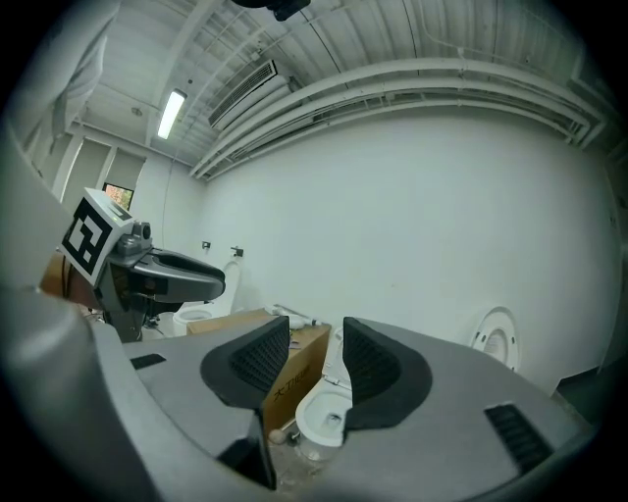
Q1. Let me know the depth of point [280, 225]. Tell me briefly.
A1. Its depth is about 1.5 m.

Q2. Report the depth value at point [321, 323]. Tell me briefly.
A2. It's 1.1 m away.

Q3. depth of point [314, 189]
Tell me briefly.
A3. Maybe 1.3 m.

